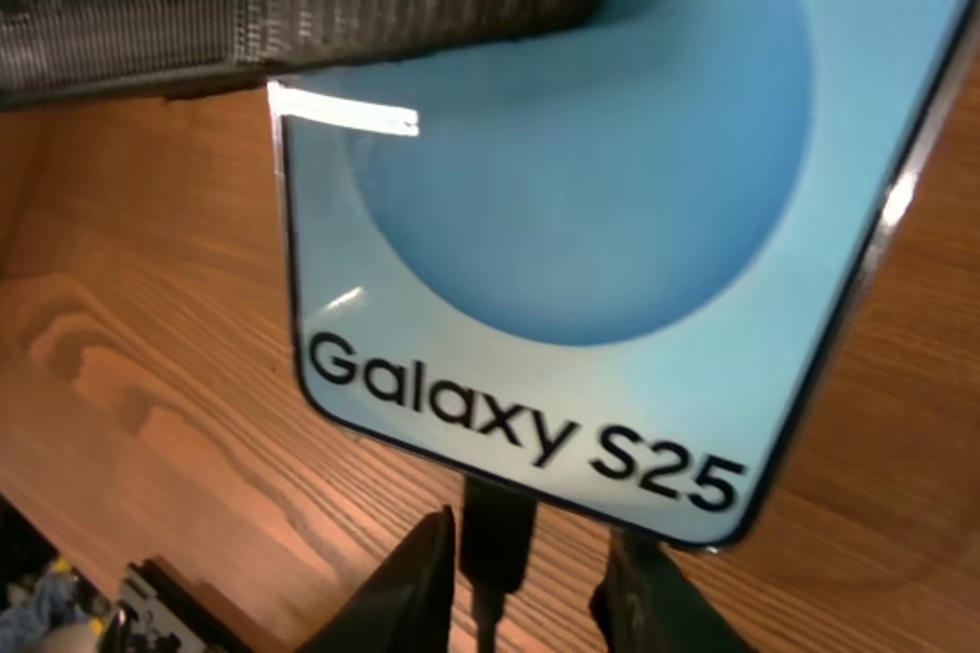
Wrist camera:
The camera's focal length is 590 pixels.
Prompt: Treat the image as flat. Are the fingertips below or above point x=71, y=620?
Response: above

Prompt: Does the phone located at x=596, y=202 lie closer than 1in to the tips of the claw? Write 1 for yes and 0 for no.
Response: 0

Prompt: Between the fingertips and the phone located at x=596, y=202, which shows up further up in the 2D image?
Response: the phone located at x=596, y=202

